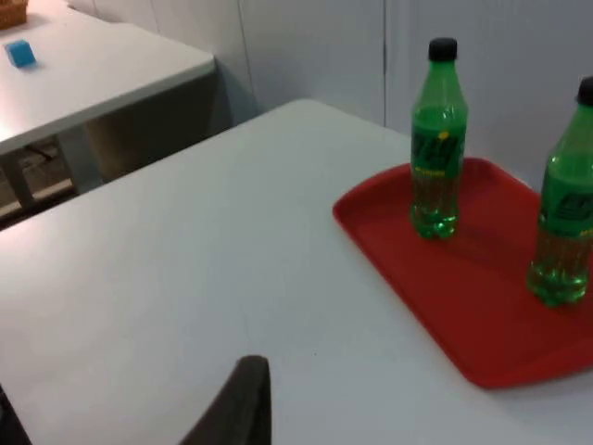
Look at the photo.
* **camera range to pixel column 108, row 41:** 151 cm.
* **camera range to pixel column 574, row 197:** 53 cm.
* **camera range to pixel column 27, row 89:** 129 cm.
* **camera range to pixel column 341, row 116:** 103 cm.
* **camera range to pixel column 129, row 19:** 161 cm.
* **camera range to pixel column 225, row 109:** 141 cm.
